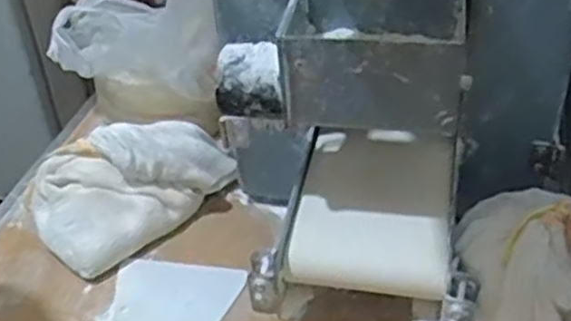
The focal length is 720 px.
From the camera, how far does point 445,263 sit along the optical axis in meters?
0.572

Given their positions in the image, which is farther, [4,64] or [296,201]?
[4,64]

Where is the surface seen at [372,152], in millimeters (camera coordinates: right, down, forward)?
(82, -7, 677)

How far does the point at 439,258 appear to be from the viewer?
0.578 metres

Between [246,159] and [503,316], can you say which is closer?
[503,316]

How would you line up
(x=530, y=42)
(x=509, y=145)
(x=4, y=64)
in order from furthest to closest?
(x=4, y=64) → (x=509, y=145) → (x=530, y=42)

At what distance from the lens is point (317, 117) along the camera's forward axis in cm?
55.4

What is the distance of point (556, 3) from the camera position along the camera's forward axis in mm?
558

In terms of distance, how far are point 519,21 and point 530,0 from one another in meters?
0.022

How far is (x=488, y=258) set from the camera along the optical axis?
0.564 meters

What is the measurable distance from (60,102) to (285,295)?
121.9cm

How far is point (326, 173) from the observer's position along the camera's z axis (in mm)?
696

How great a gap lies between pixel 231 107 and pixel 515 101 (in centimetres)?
25.1

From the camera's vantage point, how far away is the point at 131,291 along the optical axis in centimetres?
69.7

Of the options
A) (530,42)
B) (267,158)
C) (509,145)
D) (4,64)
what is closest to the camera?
(530,42)

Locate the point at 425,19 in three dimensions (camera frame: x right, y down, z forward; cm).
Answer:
(11.2, -11.3, 57.5)

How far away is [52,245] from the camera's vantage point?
728mm

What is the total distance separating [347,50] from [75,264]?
0.367 metres

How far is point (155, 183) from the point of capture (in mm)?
738

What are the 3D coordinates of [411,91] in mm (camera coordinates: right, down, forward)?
(91, -50, 522)

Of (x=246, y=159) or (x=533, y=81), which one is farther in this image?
(x=246, y=159)

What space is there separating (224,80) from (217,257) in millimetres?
216

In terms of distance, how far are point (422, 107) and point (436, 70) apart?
0.032 m
